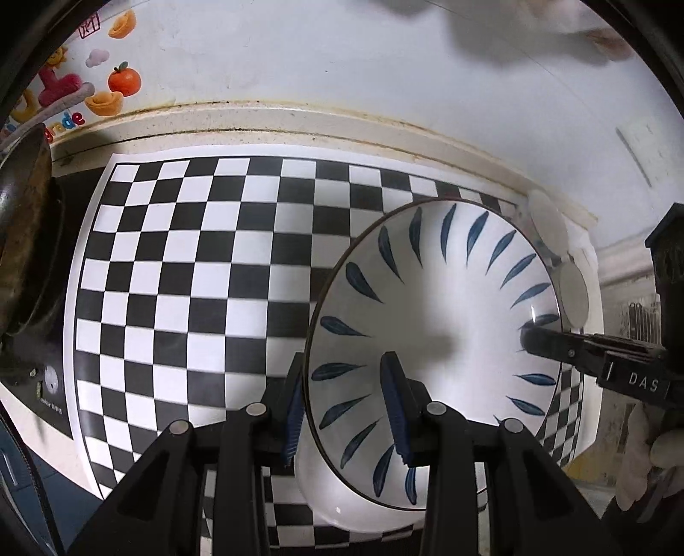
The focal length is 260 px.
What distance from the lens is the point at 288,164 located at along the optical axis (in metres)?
0.296

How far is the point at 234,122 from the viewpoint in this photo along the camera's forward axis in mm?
281

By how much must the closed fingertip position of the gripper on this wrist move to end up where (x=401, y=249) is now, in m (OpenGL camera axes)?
(0.030, 0.055, -0.001)

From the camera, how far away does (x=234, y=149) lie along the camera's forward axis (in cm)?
28.6

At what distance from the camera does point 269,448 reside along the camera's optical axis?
0.065 metres

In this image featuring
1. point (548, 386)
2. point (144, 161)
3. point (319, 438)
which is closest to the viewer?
point (319, 438)

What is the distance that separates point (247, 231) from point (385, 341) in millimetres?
206

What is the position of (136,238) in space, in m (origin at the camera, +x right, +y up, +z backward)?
(-0.249, 0.062, -0.237)

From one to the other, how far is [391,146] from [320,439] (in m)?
0.364

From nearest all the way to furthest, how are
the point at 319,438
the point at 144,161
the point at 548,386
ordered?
the point at 319,438 → the point at 548,386 → the point at 144,161

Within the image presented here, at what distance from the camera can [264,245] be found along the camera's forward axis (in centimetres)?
26.9

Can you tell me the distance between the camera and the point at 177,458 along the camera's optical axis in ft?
0.167

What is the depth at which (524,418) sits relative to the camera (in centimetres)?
12.9

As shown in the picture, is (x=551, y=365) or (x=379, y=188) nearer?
(x=551, y=365)

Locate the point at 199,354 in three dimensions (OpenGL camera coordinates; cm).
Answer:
(-14.6, -6.5, -23.1)

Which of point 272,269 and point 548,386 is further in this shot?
point 272,269

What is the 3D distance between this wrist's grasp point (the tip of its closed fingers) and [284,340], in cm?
13.6

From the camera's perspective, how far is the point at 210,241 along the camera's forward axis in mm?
257

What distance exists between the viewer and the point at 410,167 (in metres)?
0.334

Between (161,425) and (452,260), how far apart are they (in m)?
0.311

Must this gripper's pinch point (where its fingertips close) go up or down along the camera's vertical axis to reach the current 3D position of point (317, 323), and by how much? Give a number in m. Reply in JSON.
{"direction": "up", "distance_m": 0.020}

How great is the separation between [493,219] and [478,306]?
5.6cm

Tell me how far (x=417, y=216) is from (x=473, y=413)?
4.91 inches

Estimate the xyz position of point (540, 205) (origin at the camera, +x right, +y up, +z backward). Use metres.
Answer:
(0.301, 0.130, -0.303)

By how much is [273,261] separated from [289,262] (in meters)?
0.017

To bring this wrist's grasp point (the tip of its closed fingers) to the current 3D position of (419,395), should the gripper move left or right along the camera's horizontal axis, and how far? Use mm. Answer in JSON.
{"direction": "right", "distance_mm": 27}

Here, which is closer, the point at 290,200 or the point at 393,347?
the point at 393,347
